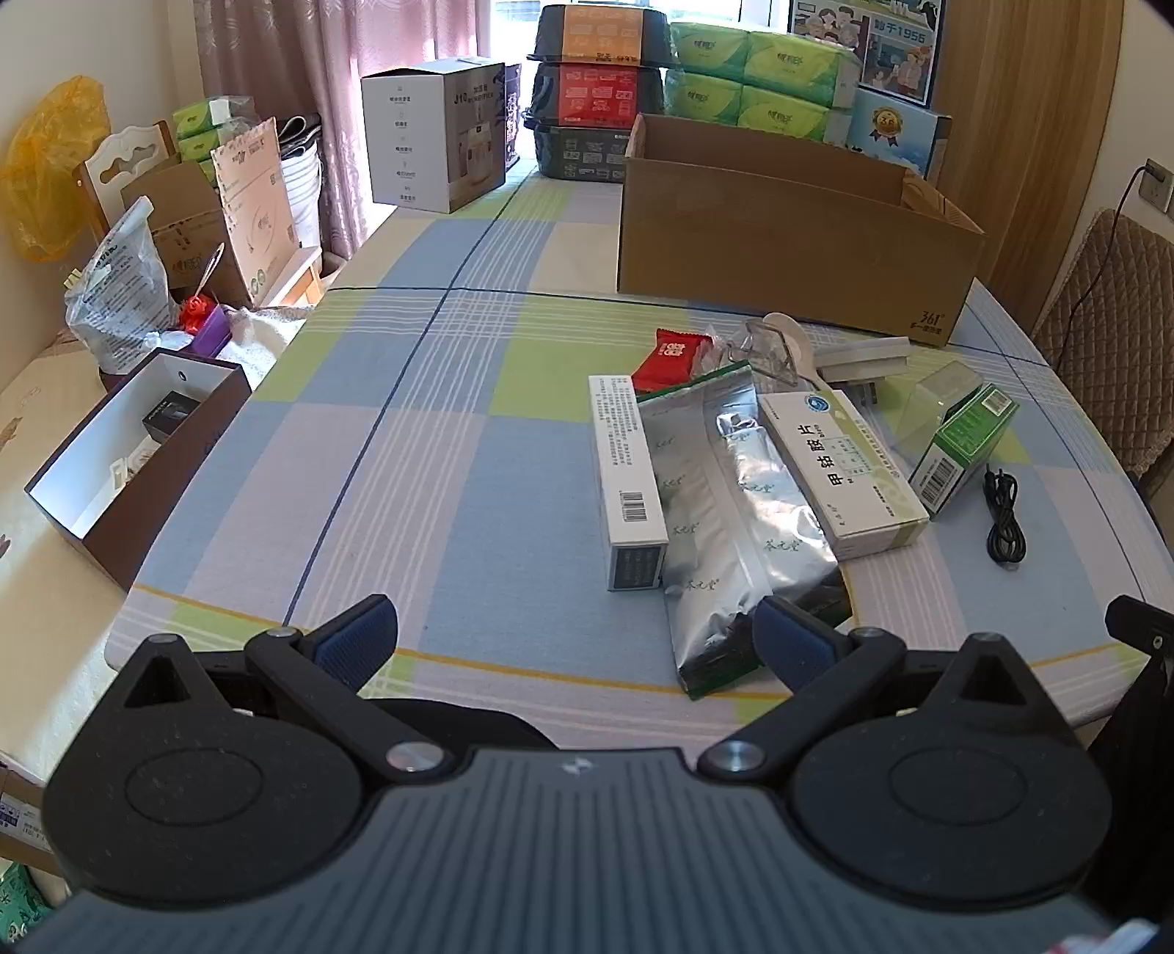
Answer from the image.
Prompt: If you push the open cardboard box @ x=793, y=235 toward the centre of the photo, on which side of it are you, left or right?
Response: Right

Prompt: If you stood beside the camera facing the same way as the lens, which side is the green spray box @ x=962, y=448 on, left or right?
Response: Right

